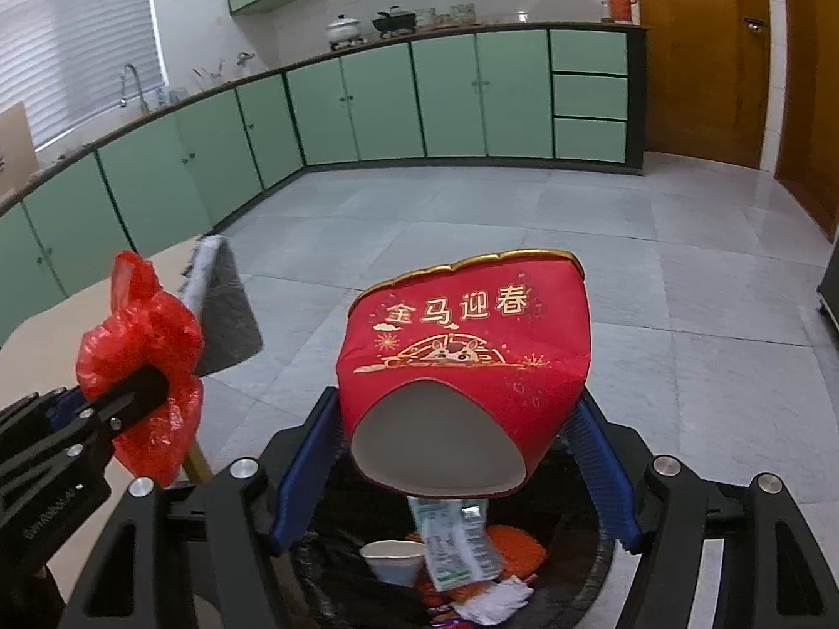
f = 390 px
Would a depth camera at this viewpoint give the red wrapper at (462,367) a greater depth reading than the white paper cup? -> No.
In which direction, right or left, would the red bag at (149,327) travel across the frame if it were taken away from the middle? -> Left.
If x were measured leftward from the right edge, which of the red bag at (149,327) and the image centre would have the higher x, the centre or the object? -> The object.
